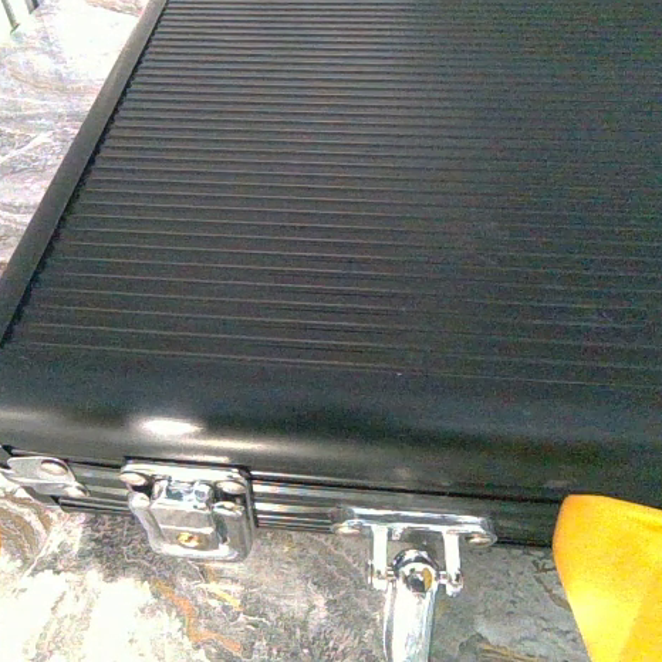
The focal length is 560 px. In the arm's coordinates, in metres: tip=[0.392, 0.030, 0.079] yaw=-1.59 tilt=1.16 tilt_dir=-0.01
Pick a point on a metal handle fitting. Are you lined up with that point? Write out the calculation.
Metal handle fitting: at (412, 570)
Spot straight below the gripper: (279, 621)
Offset right in the image ≈ 0.028 m
Offset up in the image ≈ 0.003 m
Image right, in the arm's axes = (cos(yaw), sin(yaw)) = (cos(-1.59), sin(-1.59)) = (-0.019, -1.000)
Image up, in the arm's axes = (-sin(yaw), cos(yaw)) = (1.000, -0.019)
Move = offset right · image right + offset up · image up = 0.028 · (-0.019, -1.000) + 0.003 · (1.000, -0.019) = (0.002, -0.028) m
New position = tip + move = (0.392, 0.030) + (0.002, -0.028) = (0.394, 0.002) m
Distance to move = √(0.002² + (-0.028)²) = 0.028 m
Lined up (within 0.02 m)? 0.028 ≥ 0.02, so no
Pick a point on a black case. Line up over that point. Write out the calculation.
Black case: at (371, 237)
Spot straight below the gripper: (279, 621)
Offset right in the image ≈ 0.023 m
Offset up in the image ≈ 0.065 m
Image right, in the arm's axes = (cos(yaw), sin(yaw)) = (cos(-1.59), sin(-1.59)) = (-0.019, -1.000)
Image up, in the arm's axes = (-sin(yaw), cos(yaw)) = (1.000, -0.019)
Move = offset right · image right + offset up · image up = 0.023 · (-0.019, -1.000) + 0.065 · (1.000, -0.019) = (0.065, -0.024) m
New position = tip + move = (0.392, 0.030) + (0.065, -0.024) = (0.457, 0.006) m
Distance to move = √(0.065² + (-0.024)²) = 0.069 m
Lined up before the move (within 0.02 m)? 0.069 ≥ 0.02, so no
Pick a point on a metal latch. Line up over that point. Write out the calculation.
Metal latch: at (188, 510)
Spot straight below the gripper: (279, 621)
Offset right in the image ≈ -0.018 m
Offset up in the image ≈ 0.012 m
Image right, in the arm's axes = (cos(yaw), sin(yaw)) = (cos(-1.59), sin(-1.59)) = (-0.019, -1.000)
Image up, in the arm's axes = (-sin(yaw), cos(yaw)) = (1.000, -0.019)
Move = offset right · image right + offset up · image up = -0.018 · (-0.019, -1.000) + 0.012 · (1.000, -0.019) = (0.012, 0.018) m
New position = tip + move = (0.392, 0.030) + (0.012, 0.018) = (0.404, 0.048) m
Distance to move = √(0.012² + 0.018²) = 0.022 m
Lined up before the move (within 0.02 m)? 0.022 ≥ 0.02, so no
